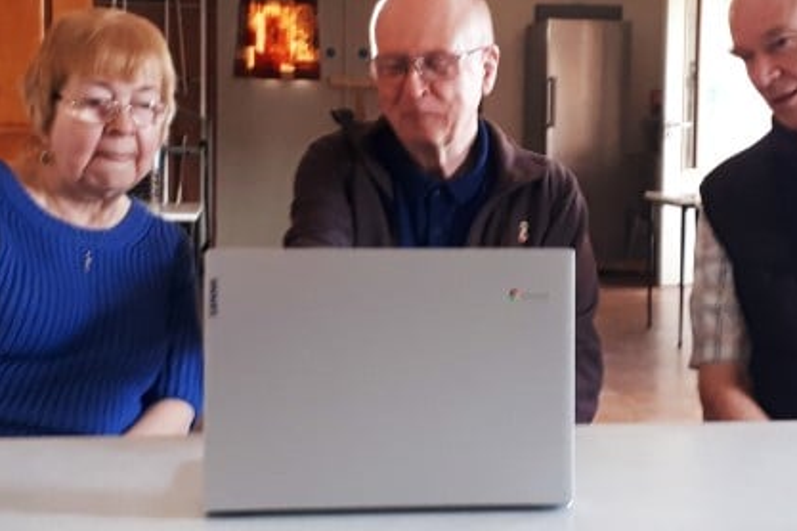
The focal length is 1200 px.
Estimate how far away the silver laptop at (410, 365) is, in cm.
86.1
